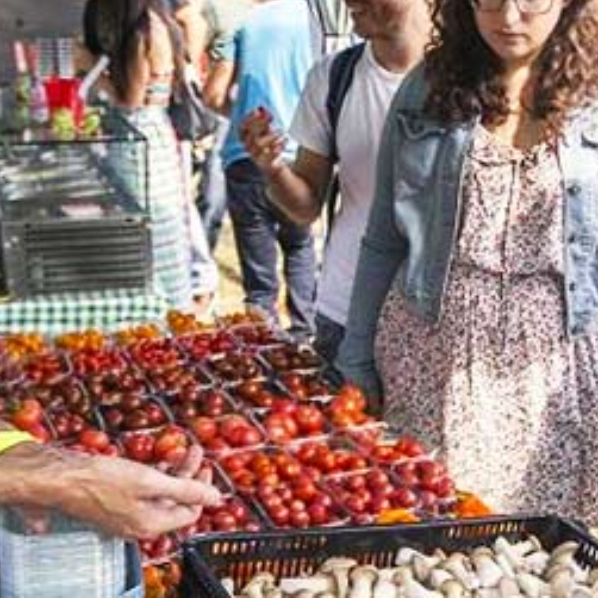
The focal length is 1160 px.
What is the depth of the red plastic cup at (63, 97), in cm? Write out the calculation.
Endpoints: (73, 77), (73, 124)
True span ≈ 19.9 cm
Apparent span = 124 − 77 = 47 px
Distance = focal length × true span ÷ apparent span = 1160 × 19.9 ÷ 47 = 491.1 cm
